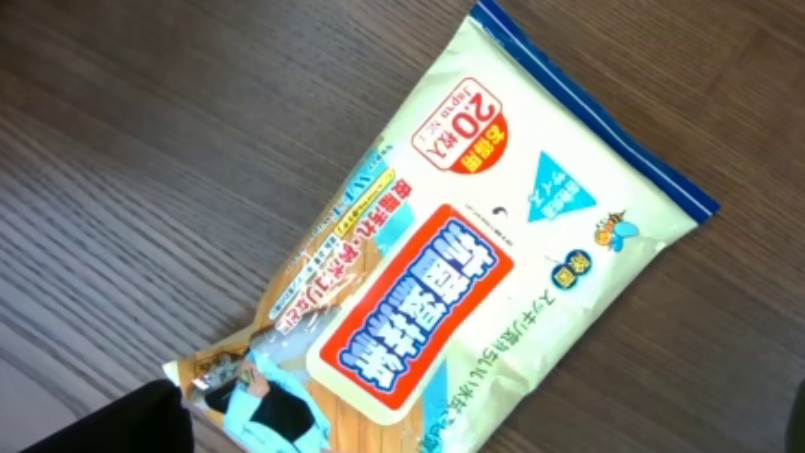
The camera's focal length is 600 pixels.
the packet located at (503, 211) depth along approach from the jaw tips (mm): 160
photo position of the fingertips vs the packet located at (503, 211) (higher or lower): lower
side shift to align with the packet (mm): right: 7
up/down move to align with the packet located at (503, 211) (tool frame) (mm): down: 45
